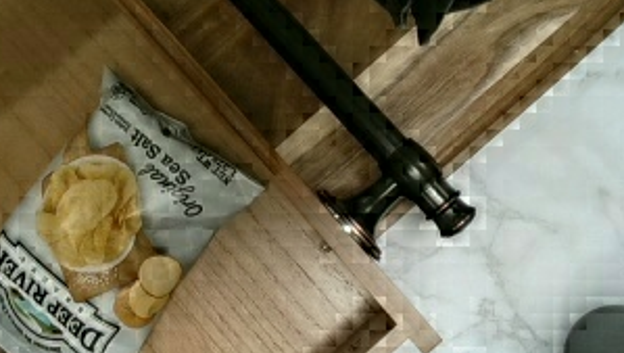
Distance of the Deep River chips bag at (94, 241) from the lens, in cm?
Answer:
37.7 cm.
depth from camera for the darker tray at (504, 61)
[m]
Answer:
0.432 m.
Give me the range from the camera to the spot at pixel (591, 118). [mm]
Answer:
442 mm.
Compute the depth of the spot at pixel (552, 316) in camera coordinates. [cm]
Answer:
43.7 cm.
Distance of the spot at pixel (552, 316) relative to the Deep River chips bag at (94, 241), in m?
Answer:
0.296 m.
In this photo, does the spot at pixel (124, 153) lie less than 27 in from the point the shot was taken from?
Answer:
Yes.
